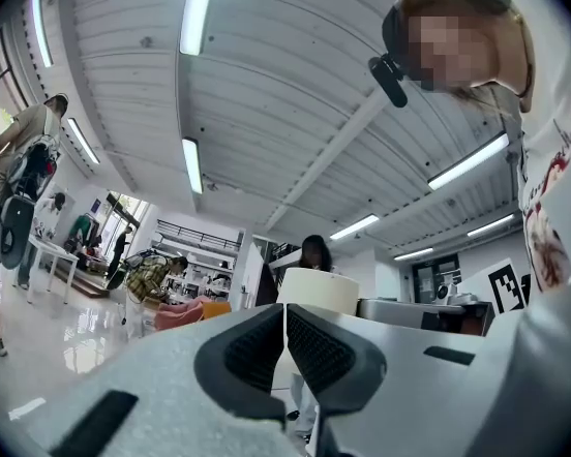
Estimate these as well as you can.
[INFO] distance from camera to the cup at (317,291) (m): 0.14
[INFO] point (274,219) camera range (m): 3.68
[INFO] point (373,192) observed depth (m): 2.53
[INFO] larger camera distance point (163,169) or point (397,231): point (397,231)
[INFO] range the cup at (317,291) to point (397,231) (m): 4.50
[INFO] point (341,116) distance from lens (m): 1.50
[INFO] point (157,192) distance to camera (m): 3.37
